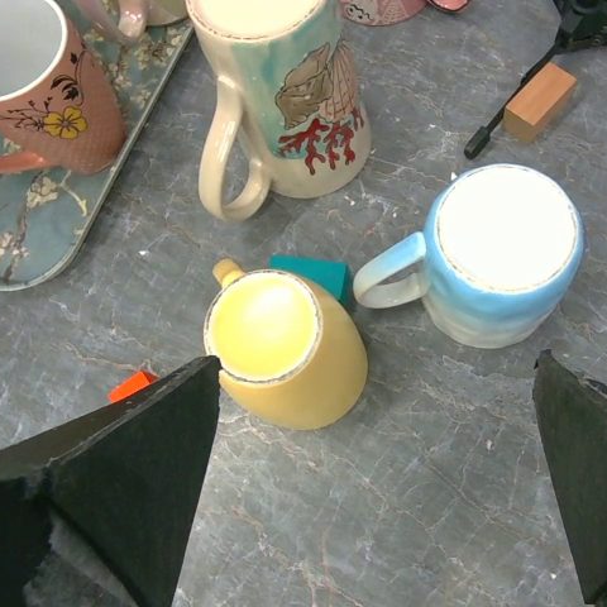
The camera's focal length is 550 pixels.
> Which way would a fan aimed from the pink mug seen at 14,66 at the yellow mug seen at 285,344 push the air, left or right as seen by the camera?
Right.
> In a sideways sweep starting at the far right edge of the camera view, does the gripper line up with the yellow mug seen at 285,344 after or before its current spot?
After.
